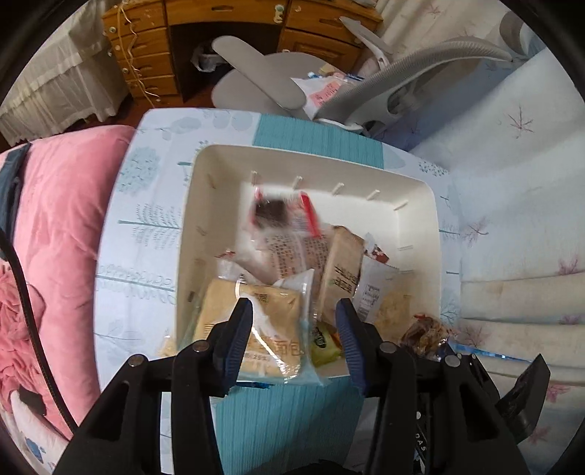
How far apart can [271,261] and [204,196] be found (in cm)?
11.8

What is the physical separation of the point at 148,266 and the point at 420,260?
391 millimetres

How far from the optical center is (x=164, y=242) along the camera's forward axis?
27.8cm

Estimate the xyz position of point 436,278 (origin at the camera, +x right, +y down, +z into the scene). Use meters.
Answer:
(0.197, 0.043, 0.259)

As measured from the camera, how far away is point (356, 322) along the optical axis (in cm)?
9.5

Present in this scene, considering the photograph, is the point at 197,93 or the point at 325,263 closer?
the point at 325,263

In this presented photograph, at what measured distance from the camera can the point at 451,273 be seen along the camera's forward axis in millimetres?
369

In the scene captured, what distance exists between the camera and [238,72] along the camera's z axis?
1.870ft

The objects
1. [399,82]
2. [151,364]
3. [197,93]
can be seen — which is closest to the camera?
[151,364]

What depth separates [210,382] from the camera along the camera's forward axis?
64mm

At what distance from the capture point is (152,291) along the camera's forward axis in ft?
0.864

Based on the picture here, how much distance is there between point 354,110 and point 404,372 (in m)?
0.475

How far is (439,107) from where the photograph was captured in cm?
37.4

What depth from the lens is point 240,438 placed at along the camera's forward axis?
0.815ft

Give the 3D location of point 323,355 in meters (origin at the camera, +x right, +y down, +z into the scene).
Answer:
(0.039, 0.131, 0.250)

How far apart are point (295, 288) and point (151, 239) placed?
0.211 meters

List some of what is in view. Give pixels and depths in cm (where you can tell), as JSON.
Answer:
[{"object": "dark cake", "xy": [278, 216], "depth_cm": 28.9}, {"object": "pink quilt", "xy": [62, 219]}, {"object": "bread pack", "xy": [256, 322]}, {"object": "brown box packet", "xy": [342, 270], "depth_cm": 26.9}, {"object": "white tray", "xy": [314, 157], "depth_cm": 24.4}]
